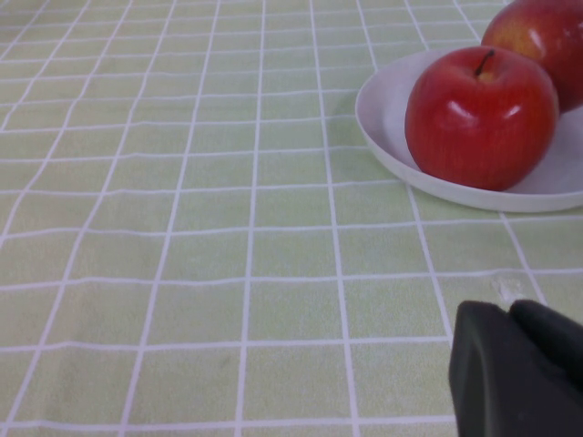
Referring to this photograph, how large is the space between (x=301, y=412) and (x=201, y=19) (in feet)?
1.451

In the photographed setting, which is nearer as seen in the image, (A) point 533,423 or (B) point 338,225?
(A) point 533,423

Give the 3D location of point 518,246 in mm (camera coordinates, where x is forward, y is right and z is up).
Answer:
(298, 124, -11)

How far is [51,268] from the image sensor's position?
305mm

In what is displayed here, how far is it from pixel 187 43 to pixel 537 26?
311 millimetres

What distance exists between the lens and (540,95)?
0.934 ft

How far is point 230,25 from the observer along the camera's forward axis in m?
0.543

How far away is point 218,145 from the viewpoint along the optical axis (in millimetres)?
388

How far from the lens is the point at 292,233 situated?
315mm

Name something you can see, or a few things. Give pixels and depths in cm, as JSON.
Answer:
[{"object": "white plate", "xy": [383, 117], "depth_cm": 39.4}, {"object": "apple", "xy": [479, 116], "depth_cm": 28.3}]

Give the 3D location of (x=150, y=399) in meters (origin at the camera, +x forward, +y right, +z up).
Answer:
(0.242, -0.060, -0.076)

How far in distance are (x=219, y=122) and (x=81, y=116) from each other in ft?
0.359

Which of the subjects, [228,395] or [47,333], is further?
[47,333]

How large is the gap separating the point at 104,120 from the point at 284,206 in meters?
0.176

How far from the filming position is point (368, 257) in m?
0.298

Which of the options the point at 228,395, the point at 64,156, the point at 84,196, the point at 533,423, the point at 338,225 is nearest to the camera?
the point at 533,423

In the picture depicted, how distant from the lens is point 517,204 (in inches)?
11.92

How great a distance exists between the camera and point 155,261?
304 millimetres
